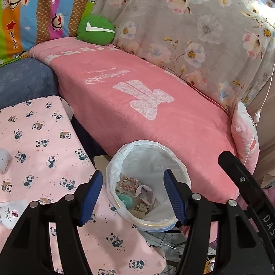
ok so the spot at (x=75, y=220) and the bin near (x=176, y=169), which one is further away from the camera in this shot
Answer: the bin near (x=176, y=169)
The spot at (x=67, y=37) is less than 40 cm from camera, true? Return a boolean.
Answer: false
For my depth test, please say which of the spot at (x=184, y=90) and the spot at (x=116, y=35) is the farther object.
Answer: the spot at (x=116, y=35)
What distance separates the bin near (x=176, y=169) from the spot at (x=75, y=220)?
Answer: ~39.3 cm
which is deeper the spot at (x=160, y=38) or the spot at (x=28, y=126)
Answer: the spot at (x=160, y=38)
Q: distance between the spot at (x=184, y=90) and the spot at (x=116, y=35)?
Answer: ~78.7 cm
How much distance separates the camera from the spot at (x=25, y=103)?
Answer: ~33.3 cm
